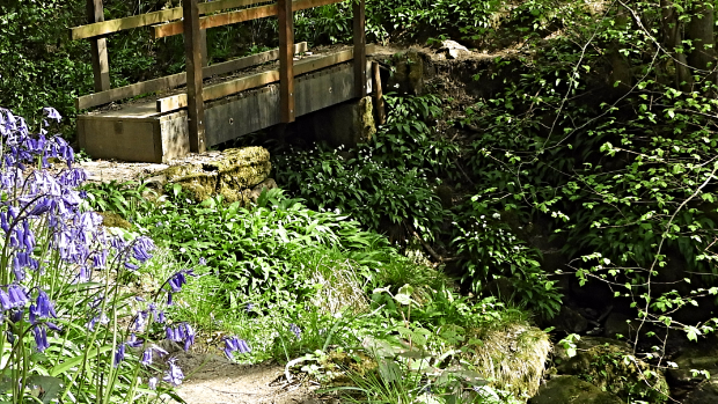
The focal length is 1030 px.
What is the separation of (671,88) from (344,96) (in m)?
2.77

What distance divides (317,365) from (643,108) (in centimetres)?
499

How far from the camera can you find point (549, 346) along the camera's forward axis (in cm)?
763

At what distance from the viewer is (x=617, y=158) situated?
931 centimetres

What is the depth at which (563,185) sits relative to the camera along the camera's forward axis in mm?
9187

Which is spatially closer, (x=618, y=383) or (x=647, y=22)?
(x=618, y=383)

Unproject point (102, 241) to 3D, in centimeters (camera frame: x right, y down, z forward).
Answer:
(-90, 14, 354)

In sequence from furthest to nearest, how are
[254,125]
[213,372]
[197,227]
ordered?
[254,125] > [197,227] > [213,372]

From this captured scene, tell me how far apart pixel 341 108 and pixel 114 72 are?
309cm

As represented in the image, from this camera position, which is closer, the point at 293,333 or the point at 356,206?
the point at 293,333

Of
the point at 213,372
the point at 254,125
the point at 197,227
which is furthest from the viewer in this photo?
the point at 254,125

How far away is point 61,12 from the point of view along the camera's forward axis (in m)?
9.63

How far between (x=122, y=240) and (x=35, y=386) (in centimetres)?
122

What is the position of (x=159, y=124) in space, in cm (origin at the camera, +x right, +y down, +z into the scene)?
(-144, -56, 728)

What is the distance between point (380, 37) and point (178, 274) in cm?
845

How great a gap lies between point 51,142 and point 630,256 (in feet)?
19.8

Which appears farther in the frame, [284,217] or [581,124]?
[581,124]

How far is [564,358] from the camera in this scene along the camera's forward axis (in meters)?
7.66

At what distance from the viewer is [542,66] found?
32.5ft

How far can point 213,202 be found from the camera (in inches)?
282

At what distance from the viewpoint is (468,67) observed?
33.9 ft

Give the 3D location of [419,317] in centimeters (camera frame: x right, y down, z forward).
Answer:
(37, 75, 690)

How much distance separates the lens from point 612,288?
8.16 metres
